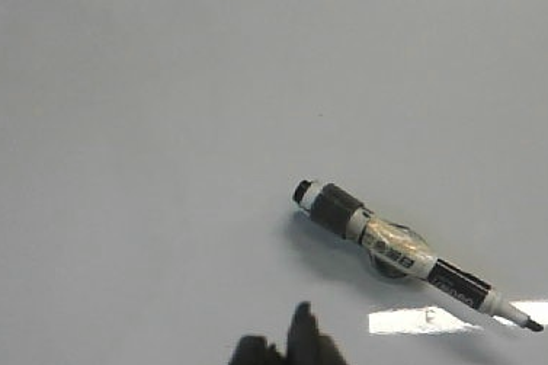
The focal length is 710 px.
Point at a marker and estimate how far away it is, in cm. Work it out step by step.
Location: (412, 255)
Endpoints: (299, 183), (492, 317)
Apparent span = √((492 − 299)² + (317 − 183)²) = 235 px
Physical span ≈ 11.8 cm
Distance = focal length × physical span ÷ apparent span = 710 × 11.8 ÷ 235 = 35.7 cm
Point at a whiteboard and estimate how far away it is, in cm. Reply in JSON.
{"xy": [57, 125], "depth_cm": 40.7}
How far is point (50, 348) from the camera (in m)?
0.38
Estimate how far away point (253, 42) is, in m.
0.41
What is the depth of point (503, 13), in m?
0.41
